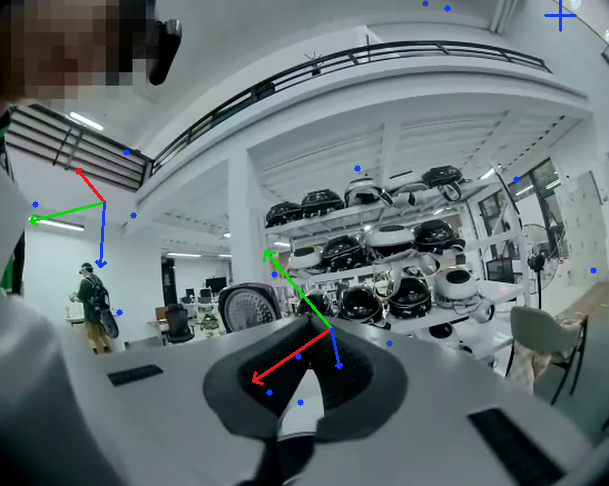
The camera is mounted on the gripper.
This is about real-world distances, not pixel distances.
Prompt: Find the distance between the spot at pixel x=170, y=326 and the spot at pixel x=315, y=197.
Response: Approx. 415 centimeters.

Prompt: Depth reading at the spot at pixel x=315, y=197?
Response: Approx. 119 centimeters.

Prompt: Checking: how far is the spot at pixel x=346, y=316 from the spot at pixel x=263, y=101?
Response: Approx. 202 centimeters.

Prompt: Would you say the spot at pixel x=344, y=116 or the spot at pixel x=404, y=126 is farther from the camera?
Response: The spot at pixel x=404, y=126.

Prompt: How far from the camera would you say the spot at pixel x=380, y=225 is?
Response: Approx. 162 centimeters.

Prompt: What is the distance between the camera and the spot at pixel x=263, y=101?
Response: Approx. 128 centimeters.

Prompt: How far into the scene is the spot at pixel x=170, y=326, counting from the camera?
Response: Approx. 297 centimeters.

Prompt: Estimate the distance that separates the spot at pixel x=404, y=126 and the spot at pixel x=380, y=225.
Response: Approx. 129 centimeters.

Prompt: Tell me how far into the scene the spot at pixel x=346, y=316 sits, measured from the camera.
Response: Approx. 118 centimeters.

